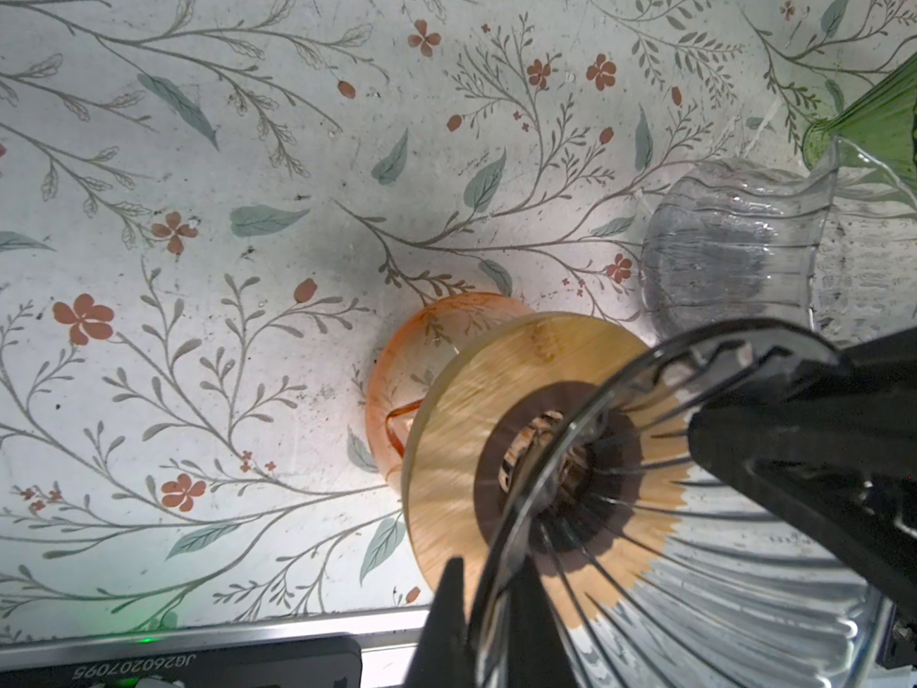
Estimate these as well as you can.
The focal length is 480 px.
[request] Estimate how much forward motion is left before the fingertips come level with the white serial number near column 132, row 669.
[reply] roughly 6.1 cm
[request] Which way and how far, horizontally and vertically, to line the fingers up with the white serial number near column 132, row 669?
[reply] left: 15.3 cm, down: 13.5 cm
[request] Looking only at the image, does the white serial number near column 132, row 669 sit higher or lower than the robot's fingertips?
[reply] lower
